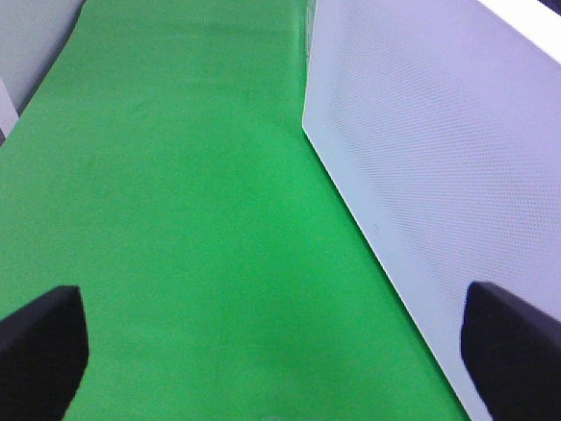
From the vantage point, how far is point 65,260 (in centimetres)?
43.1

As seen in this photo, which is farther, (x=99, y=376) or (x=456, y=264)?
(x=99, y=376)

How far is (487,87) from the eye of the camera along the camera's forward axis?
0.856 ft

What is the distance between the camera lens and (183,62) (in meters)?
0.64

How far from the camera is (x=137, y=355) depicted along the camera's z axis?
0.38 meters

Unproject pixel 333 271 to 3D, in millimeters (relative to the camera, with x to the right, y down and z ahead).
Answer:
(48, 56, 436)

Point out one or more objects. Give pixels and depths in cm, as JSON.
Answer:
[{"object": "door", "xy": [433, 178], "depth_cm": 32.9}]

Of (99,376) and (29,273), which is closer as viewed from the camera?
(99,376)

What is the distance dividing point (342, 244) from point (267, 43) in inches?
14.17

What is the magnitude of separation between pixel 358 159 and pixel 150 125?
0.857 ft

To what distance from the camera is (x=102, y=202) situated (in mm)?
477

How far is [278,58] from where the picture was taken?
655 mm

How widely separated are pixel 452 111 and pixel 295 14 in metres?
0.51

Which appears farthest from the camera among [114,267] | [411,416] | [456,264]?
[114,267]

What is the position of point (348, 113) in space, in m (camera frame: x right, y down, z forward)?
(0.062, -0.088, 0.428)

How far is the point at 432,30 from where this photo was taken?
29.3 cm

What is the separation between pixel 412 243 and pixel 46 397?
314 millimetres

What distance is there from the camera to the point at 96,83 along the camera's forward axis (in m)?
0.60
